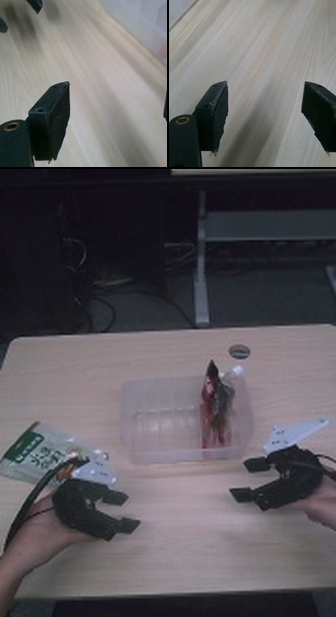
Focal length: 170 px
Query: How far off is pixel (79, 137) from whoever took this picture? No need to be exact. Don't use digits.
Result: sixteen centimetres
Query: Find the distance between pixel (34, 7) and the camera. No need to be exact. Don't use digits.
Result: twenty-three centimetres
Query: Compute the norm of the vector from pixel (82, 50) to pixel (34, 7). No need to be exact. Don't use digits.
Result: nine centimetres
Query: Where along the depth axis is pixel (55, 61), counting from the camera? No need to be exact. Don't use digits.
Result: twenty-two centimetres
Query: What distance separates pixel (30, 47) from the camera? No need to be exact. Don't use digits.
Result: twenty-five centimetres
Query: Which is at less depth: pixel (82, 50) or pixel (149, 110)?
Result: pixel (149, 110)
Query: please estimate depth for pixel (19, 85)
No need to be exact. Don't use digits.
Result: twenty-two centimetres
